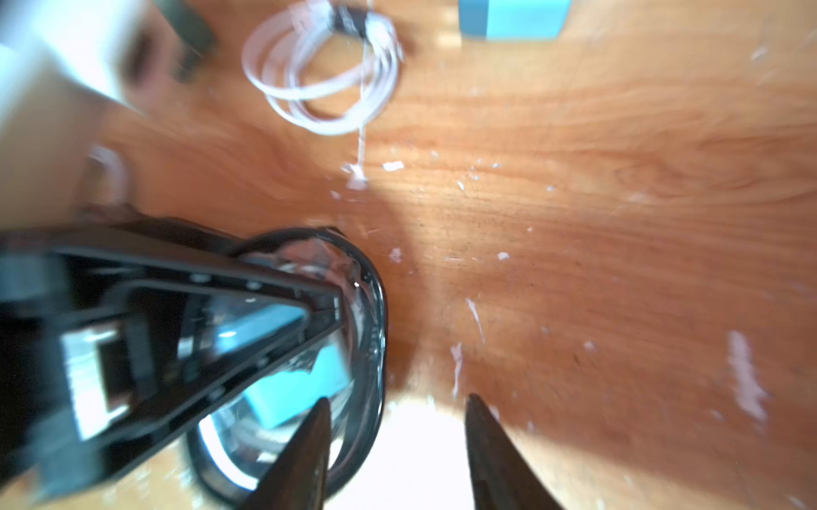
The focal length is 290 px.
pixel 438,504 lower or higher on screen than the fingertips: lower
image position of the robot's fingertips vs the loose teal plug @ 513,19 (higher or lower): lower
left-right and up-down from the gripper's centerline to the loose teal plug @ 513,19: right: 4.8 cm / up: 11.6 cm
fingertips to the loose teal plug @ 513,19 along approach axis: 9.0 cm
